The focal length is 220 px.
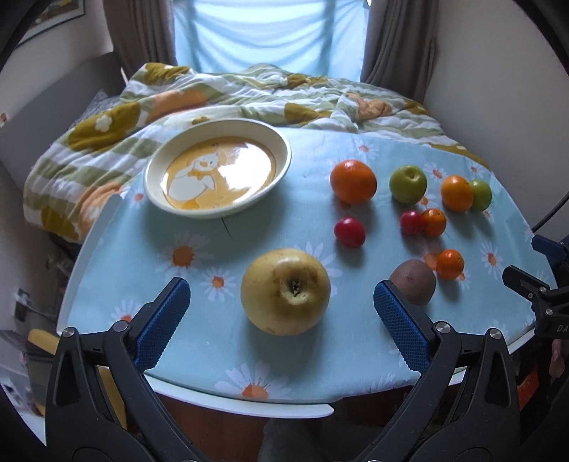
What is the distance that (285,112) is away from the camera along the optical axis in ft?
2.312

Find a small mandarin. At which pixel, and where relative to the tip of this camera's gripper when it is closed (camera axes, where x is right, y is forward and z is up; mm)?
(450,264), offset (183, 55, -16)

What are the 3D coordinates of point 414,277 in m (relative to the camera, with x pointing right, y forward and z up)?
(0.119, 0.168, -0.055)

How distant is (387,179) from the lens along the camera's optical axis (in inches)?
11.74

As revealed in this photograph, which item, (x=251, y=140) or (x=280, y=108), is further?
(x=280, y=108)

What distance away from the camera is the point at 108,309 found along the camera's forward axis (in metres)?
0.167

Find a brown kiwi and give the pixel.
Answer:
[414,280]

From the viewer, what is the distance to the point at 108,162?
1.833ft

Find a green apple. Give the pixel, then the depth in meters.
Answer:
(407, 184), 0.238 meters

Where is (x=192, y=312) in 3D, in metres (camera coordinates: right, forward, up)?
(-0.084, 0.179, -0.089)

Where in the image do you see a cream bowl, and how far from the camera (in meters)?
(177, 210), 0.208 meters

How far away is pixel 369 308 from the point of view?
0.608ft

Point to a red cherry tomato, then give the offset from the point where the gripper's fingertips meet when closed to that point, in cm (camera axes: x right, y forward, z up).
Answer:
[350,232], offset (6.8, 8.3, 2.0)

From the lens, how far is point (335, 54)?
1.167 metres

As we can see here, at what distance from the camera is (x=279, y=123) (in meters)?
0.716

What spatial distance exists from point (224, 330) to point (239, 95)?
2.984 feet

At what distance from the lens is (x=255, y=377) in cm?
14.5

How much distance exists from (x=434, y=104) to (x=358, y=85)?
502 mm

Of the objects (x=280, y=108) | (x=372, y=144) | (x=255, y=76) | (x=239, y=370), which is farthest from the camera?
(x=255, y=76)

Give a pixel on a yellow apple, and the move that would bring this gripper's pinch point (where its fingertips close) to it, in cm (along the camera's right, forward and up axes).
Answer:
(285, 291), offset (0.2, 1.1, -1.5)

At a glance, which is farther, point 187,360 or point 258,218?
point 258,218

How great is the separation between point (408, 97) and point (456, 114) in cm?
46.3

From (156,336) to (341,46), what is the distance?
5.441ft
